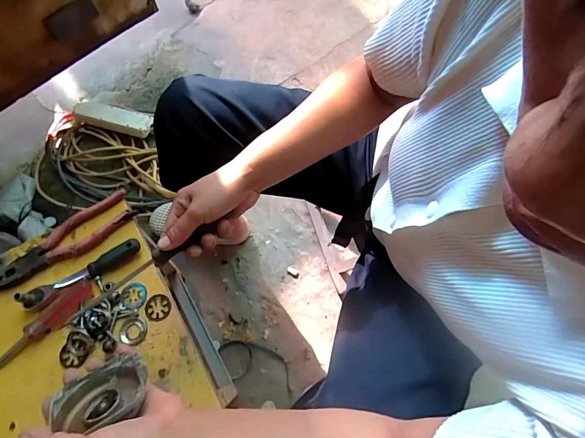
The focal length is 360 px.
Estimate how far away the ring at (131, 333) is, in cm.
45.1
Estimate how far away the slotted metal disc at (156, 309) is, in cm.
46.7
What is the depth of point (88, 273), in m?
0.454
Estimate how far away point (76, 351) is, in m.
0.433
